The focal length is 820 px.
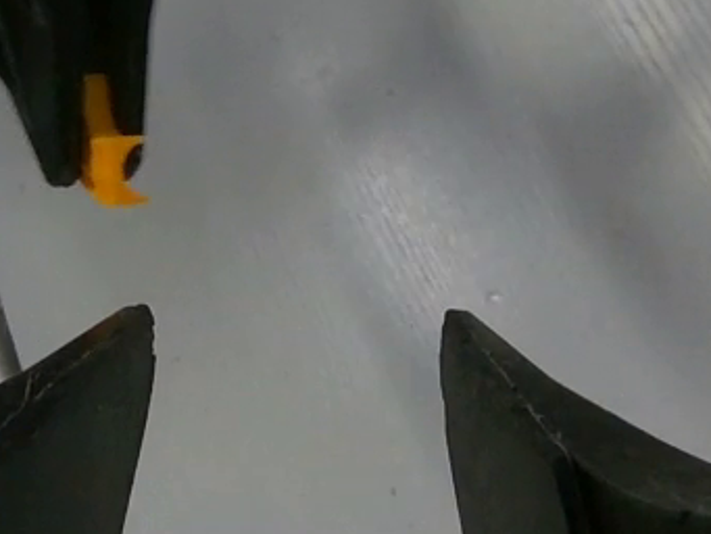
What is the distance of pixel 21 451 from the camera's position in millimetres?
86

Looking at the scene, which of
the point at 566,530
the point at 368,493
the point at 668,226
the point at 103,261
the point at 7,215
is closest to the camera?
the point at 566,530

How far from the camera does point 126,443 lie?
12.9 centimetres

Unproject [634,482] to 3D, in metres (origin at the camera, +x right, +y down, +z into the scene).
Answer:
(0.025, 0.019, 0.075)

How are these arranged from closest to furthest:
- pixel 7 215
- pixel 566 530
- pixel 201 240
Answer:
pixel 566 530, pixel 201 240, pixel 7 215

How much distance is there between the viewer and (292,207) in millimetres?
408

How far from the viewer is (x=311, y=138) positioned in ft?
1.33

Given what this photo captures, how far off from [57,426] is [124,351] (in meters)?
0.03

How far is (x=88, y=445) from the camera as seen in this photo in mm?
109

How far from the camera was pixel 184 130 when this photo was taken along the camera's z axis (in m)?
0.44

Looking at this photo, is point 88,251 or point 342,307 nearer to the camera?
point 342,307

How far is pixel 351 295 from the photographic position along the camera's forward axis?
15.35 inches

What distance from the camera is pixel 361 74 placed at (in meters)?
0.40

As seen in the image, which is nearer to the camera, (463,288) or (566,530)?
(566,530)

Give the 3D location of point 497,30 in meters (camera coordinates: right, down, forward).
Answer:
(0.063, -0.106, 0.365)

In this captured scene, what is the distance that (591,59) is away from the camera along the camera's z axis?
1.132 feet

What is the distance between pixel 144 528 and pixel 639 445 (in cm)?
39.6

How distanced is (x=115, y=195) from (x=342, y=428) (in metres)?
0.22

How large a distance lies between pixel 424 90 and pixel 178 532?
257 mm

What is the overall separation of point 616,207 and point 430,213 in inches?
3.19

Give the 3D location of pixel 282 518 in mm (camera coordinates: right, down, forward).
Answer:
(-36, 121, 400)

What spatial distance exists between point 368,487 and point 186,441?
0.348 ft

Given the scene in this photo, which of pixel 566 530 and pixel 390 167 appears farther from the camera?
pixel 390 167
